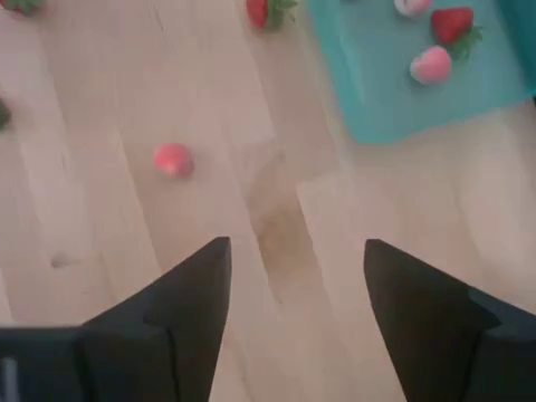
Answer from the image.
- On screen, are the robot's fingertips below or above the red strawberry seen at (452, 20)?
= below
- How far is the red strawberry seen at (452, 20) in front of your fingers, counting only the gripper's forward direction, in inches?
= 10.1
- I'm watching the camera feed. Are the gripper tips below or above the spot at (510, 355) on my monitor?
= above
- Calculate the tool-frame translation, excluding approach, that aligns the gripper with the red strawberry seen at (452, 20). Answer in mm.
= right: 152, up: 93
